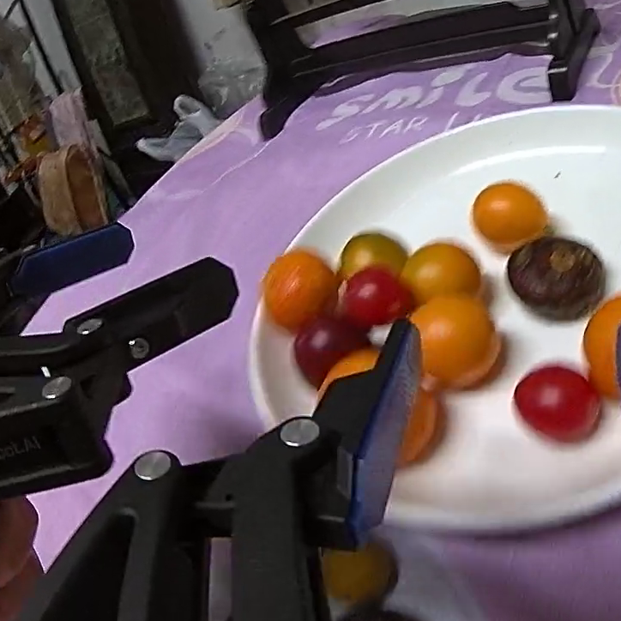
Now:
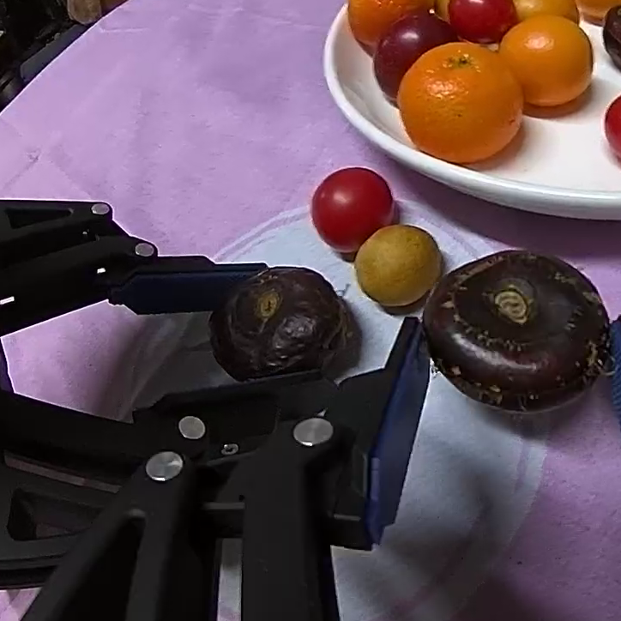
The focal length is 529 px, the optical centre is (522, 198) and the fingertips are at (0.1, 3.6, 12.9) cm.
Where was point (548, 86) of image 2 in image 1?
[458, 369]
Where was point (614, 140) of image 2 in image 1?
[526, 424]
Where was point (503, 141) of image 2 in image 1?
[422, 445]
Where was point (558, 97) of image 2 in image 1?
[472, 375]
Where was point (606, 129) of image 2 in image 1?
[518, 412]
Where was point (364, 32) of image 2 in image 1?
[283, 327]
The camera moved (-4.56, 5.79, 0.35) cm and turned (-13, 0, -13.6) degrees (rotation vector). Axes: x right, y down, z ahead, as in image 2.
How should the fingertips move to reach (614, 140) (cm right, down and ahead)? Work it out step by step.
Match in image 1: (526, 424)
Lens distortion: too large to triangulate
Depth ~ 18.5 cm
Right of the camera = (x - centre x) * depth / focal length = (614 - 522) * 18.5 / 529 = 3.2 cm
Down from the camera = (y - centre y) * depth / focal length = (140 - 198) * 18.5 / 529 = -2.0 cm
From the fingertips = (right, down, depth) - fingertips = (3.2, -2.0, 18.5) - (0.1, 3.6, 12.9) = (3.1, -5.6, 5.6) cm
Is that point where the fingertips would close? no
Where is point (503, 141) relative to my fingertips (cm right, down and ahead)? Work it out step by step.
Match in image 1: (422, 445)
Lens distortion: too large to triangulate
Depth ~ 18.7 cm
Right of the camera = (x - centre x) * depth / focal length = (503 - 522) * 18.7 / 529 = -0.7 cm
Down from the camera = (y - centre y) * depth / focal length = (141 - 198) * 18.7 / 529 = -2.0 cm
From the fingertips = (right, down, depth) - fingertips = (-0.7, -2.0, 18.7) - (0.1, 3.6, 12.9) = (-0.8, -5.6, 5.8) cm
Is that point where the fingertips would close? no
